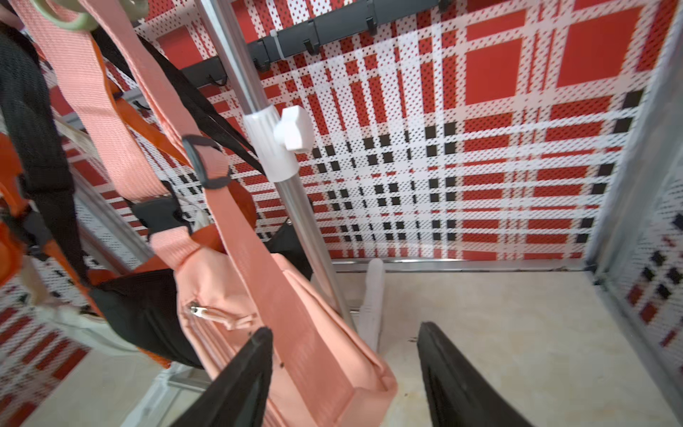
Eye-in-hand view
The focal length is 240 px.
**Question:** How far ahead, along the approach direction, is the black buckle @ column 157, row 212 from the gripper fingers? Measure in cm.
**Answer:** ~15.9 centimeters

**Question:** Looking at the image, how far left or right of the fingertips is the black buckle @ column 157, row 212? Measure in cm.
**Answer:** 19.8 centimeters to the left

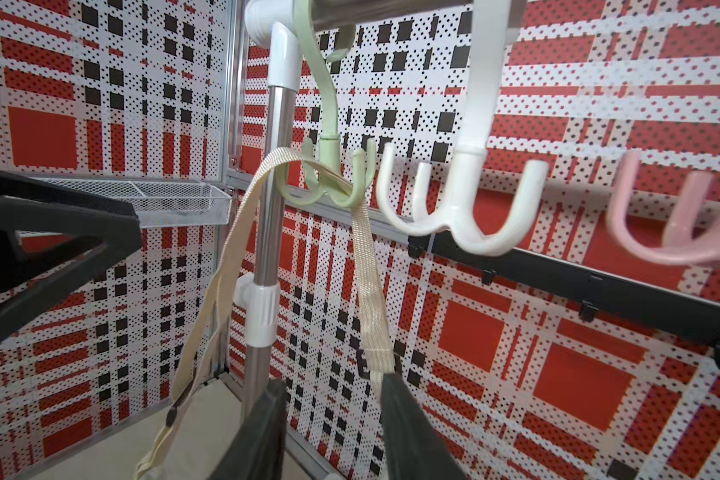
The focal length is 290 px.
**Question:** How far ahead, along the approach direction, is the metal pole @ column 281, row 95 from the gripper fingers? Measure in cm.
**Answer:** ~16.5 centimeters

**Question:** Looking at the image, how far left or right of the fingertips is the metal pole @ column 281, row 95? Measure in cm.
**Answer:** 3.8 centimeters to the left

